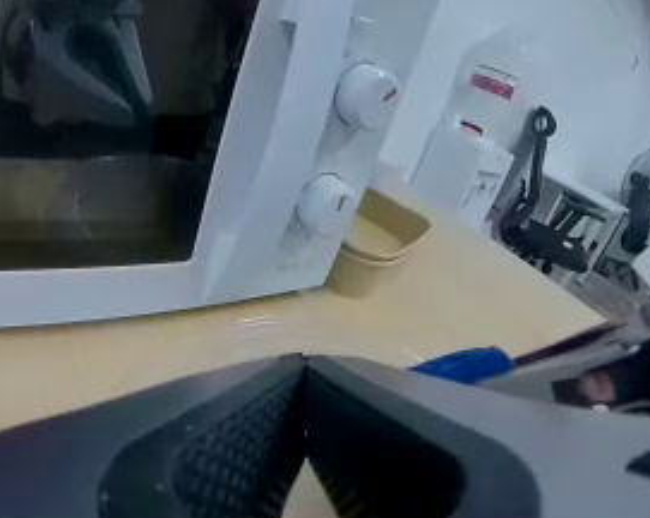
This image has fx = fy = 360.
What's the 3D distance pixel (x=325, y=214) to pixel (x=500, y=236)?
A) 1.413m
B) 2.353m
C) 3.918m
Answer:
B) 2.353m
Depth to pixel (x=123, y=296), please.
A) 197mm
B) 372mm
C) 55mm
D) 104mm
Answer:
A) 197mm
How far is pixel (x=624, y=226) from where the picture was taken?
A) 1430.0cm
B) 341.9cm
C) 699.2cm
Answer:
B) 341.9cm
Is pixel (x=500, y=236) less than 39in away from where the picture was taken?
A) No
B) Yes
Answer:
A) No
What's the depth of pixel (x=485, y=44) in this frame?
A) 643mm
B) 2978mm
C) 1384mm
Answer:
C) 1384mm
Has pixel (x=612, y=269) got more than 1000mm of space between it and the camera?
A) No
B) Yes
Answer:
B) Yes
